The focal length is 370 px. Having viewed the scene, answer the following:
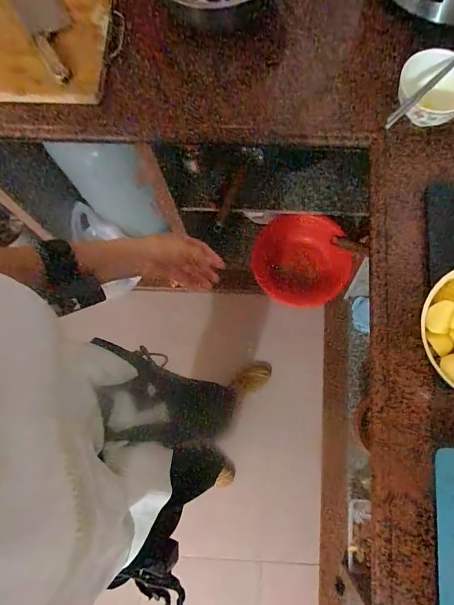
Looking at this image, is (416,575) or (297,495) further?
(297,495)

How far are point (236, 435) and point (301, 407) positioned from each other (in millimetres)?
263

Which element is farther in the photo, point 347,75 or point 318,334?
point 318,334

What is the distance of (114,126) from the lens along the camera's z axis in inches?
29.28

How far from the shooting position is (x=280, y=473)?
4.000 feet

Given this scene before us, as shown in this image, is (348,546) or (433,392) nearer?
(433,392)

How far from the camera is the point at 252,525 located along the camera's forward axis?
1.15 m

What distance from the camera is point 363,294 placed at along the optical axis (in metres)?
1.24

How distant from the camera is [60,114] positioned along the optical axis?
74.6 cm

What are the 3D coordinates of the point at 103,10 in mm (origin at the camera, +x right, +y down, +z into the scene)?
(-207, -491, 780)

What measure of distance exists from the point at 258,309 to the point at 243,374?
0.787ft

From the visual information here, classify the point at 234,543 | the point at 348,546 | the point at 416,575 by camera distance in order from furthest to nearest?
the point at 234,543
the point at 348,546
the point at 416,575

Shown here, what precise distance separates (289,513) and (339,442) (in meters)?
0.30

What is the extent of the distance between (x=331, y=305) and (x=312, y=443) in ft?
1.60

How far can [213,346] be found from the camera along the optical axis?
4.474 feet

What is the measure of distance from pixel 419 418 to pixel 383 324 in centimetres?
15.0

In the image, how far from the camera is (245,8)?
0.75 m

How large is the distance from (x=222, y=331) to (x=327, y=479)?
2.091 feet

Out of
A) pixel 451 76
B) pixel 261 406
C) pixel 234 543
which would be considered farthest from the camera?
pixel 261 406

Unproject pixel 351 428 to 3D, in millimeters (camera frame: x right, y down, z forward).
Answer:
(421, 435, 1160)

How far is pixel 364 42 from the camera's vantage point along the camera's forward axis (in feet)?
2.55

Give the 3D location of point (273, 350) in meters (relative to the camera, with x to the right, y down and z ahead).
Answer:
(0.172, 0.189, 1.328)

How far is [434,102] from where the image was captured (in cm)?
66.1
